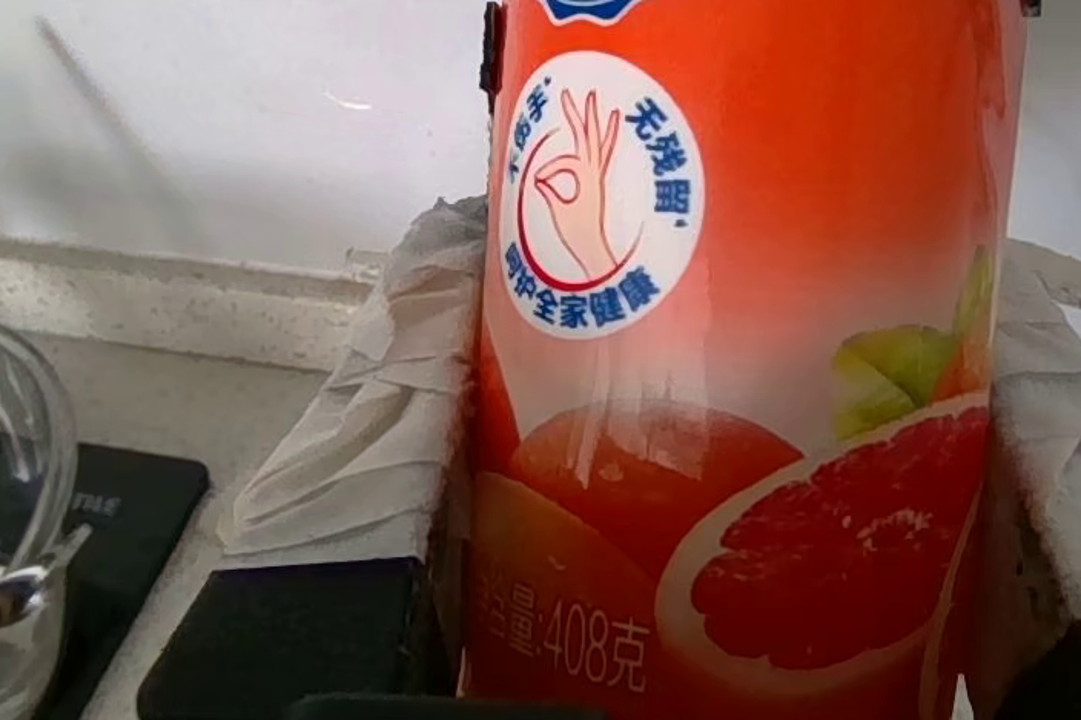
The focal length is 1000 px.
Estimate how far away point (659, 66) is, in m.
0.089
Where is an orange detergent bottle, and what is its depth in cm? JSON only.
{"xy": [751, 157], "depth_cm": 8.7}
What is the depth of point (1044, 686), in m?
0.087
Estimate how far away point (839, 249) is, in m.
0.088
